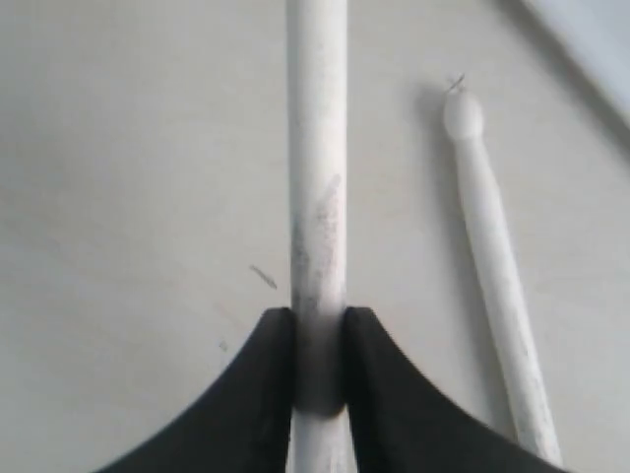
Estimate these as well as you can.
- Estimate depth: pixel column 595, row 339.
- 183 millimetres.
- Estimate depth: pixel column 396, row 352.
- 93 millimetres.
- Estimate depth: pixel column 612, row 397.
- 184 millimetres.
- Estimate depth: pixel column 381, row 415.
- 73 millimetres.
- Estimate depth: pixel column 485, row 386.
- 183 millimetres.
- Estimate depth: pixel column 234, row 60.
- 180 millimetres.
